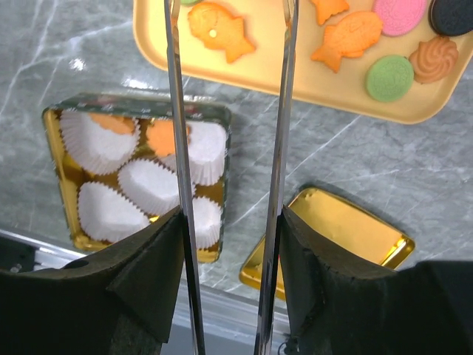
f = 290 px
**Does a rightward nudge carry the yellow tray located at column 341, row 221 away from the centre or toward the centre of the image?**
away from the centre

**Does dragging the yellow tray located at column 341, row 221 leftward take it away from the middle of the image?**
no

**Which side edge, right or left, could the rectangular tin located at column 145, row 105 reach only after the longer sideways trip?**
right

